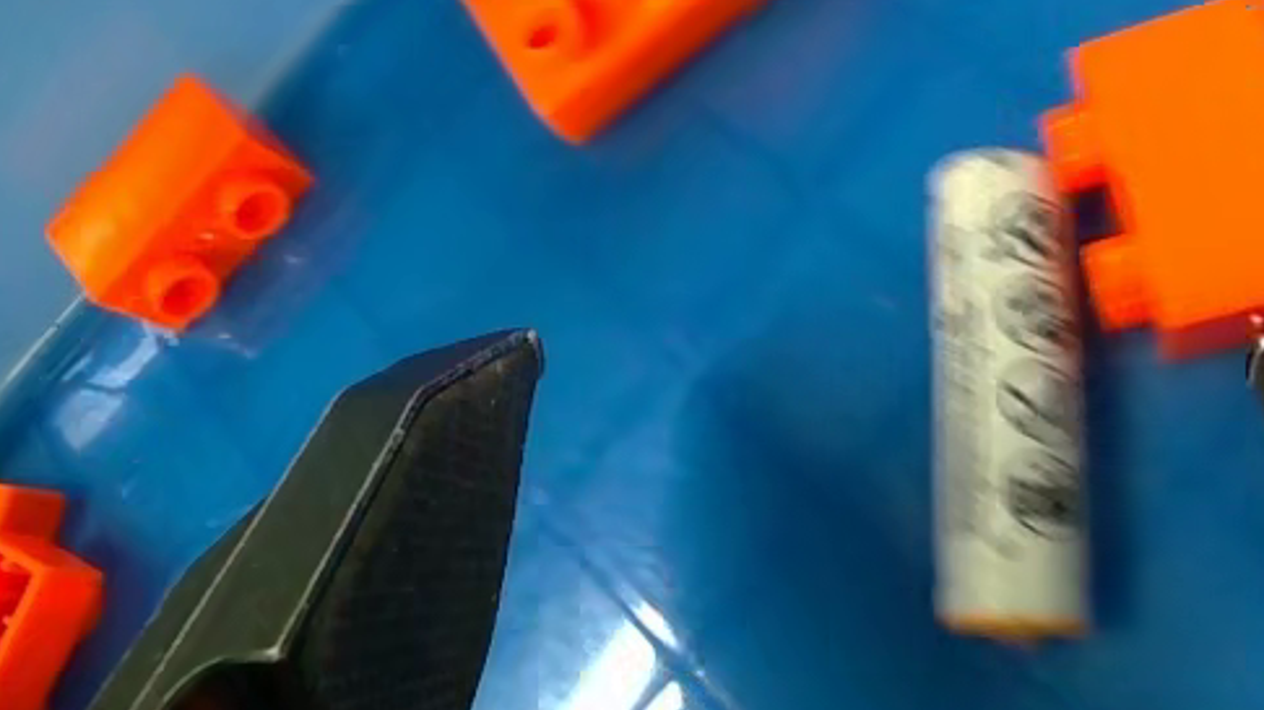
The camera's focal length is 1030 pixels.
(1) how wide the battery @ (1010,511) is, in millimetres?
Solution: roughly 14 millimetres
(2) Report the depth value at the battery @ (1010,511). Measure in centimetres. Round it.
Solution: roughly 10 centimetres
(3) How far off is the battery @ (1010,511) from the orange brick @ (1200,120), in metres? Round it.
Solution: roughly 0.04 metres
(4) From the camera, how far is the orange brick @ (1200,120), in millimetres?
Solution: roughly 103 millimetres
